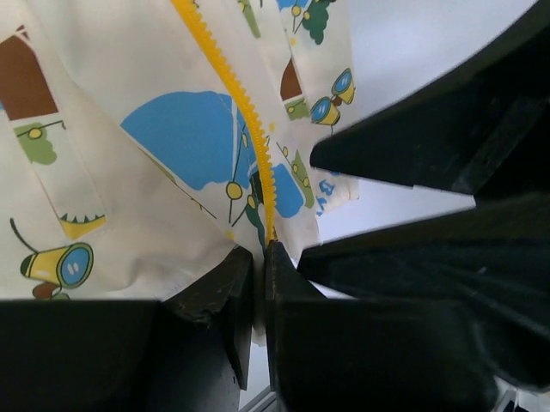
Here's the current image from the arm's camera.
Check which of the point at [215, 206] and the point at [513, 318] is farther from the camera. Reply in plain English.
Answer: Of the point at [215, 206] and the point at [513, 318], the camera is farther from the point at [215, 206].
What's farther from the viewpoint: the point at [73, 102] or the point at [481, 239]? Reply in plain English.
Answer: Given the point at [73, 102] and the point at [481, 239], the farther one from the lens is the point at [73, 102].
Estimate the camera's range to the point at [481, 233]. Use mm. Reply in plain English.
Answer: The camera is separated from the point at [481, 233] by 78 millimeters.
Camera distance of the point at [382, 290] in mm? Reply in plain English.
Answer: The range from the camera to the point at [382, 290] is 104 millimeters.
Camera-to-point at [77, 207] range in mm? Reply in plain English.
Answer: From the lens, the point at [77, 207] is about 160 millimeters away.
